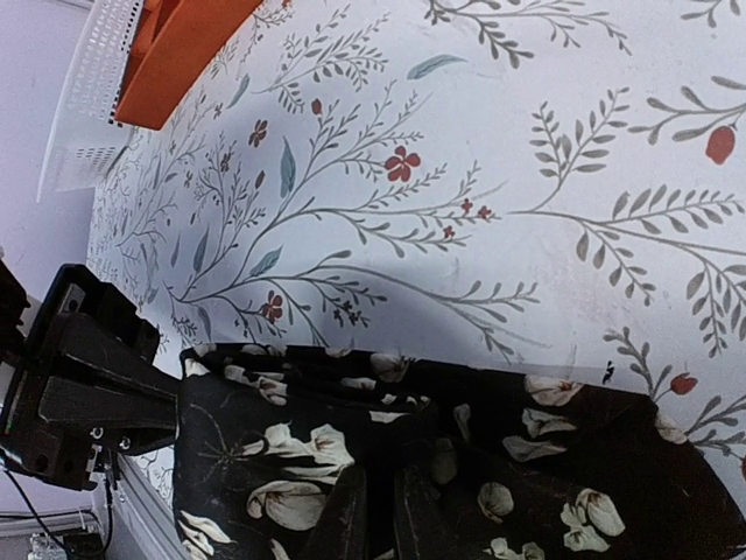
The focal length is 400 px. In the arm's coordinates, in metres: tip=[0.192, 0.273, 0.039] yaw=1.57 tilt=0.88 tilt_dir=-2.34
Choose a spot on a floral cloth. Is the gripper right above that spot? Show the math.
Floral cloth: at (464, 463)
Where the gripper would land: (443, 451)
Offset right in the picture ≈ 0.013 m
Offset up in the picture ≈ 0.001 m
Picture right, in the arm's axes = (cos(yaw), sin(yaw)) = (cos(1.57), sin(1.57)) = (0.001, 1.000)
Picture up, in the arm's axes = (-sin(yaw), cos(yaw)) = (-1.000, 0.001)
Move = offset right × picture right + offset up × picture up = 0.013 × (0.001, 1.000) + 0.001 × (-1.000, 0.001) = (-0.001, 0.013) m
Goal = tip + move = (0.192, 0.273) + (-0.001, 0.013) = (0.191, 0.286) m
Length of the move = √((-0.001)² + 0.013²) = 0.013 m
Lined up (within 0.02 m)? 0.013 < 0.02, so yes
